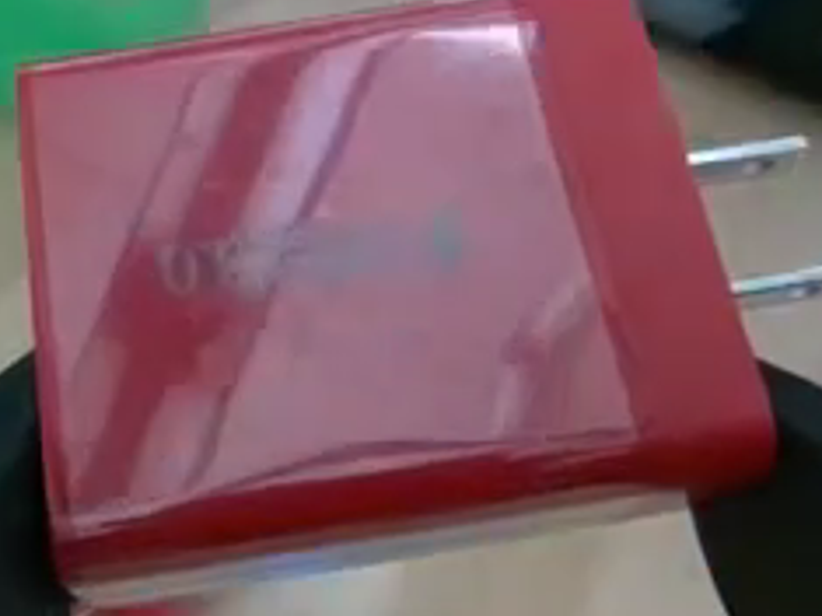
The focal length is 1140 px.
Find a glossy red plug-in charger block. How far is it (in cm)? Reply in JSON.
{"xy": [369, 278], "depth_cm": 8.4}
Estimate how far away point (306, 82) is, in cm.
9.3
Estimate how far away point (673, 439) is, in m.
0.08
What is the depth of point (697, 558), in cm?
31.8
